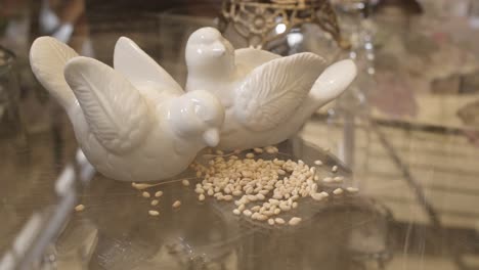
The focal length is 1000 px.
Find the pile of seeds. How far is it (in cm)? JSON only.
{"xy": [253, 185], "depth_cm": 36.6}
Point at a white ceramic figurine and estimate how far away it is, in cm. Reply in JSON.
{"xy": [128, 110], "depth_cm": 34.0}
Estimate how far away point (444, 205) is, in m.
0.36
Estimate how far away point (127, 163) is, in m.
0.35
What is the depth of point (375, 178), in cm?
38.2
